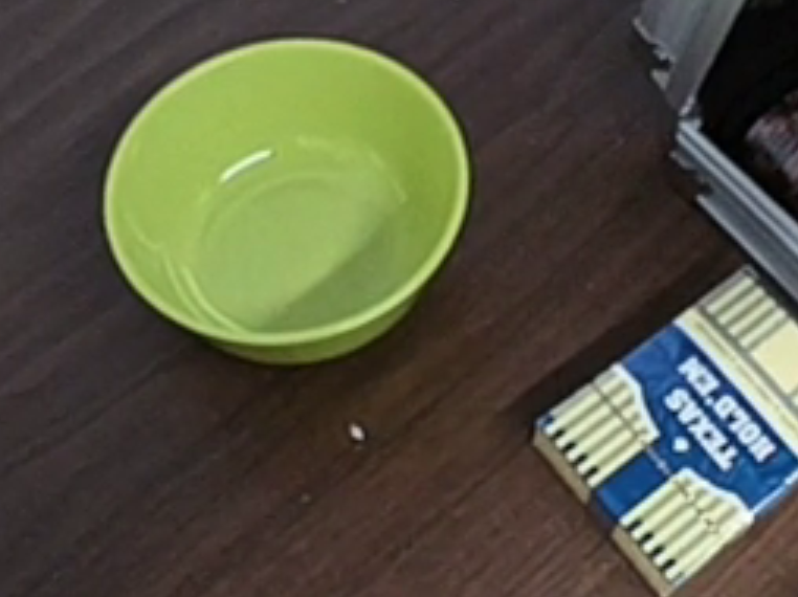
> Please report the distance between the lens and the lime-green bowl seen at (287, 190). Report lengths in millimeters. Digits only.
369
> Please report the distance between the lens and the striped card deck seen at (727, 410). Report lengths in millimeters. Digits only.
315
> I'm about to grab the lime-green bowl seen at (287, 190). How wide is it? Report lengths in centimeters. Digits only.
10.9
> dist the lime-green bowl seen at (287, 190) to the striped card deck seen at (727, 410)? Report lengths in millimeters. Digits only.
167
